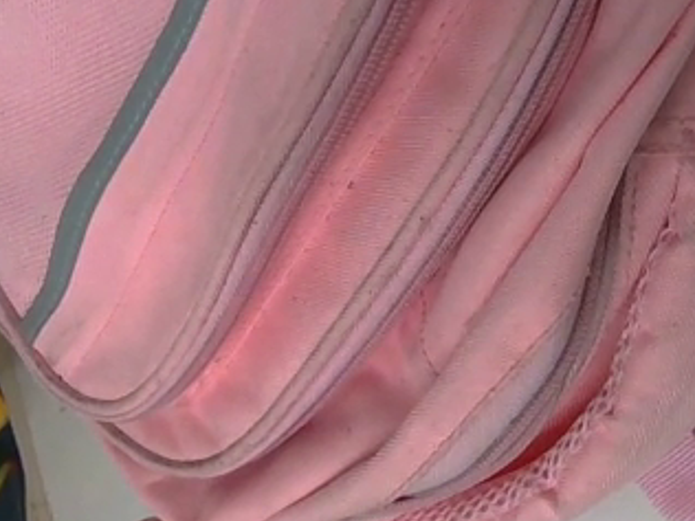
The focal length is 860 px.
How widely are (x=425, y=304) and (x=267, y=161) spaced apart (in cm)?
5.2

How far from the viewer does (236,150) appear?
0.218m

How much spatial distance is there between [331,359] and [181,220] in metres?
0.056

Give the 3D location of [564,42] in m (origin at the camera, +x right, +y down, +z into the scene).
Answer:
(0.043, -0.043, 0.171)

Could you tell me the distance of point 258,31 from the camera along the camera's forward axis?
8.14 inches

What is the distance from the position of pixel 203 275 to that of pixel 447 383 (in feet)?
0.270

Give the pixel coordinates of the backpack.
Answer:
(390, 117)

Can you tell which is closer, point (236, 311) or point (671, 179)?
point (671, 179)

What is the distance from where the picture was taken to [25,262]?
0.923 ft

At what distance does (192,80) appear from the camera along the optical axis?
22.1 centimetres

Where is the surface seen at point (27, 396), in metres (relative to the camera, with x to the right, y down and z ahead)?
(-0.158, 0.067, 0.423)

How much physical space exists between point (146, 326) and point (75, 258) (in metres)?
0.033

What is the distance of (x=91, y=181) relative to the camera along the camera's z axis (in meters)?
0.246

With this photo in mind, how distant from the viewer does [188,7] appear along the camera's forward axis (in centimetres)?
21.9

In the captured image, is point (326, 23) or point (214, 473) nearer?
point (326, 23)

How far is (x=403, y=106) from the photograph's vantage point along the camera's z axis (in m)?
0.191

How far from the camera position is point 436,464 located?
182mm

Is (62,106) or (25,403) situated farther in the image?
(25,403)
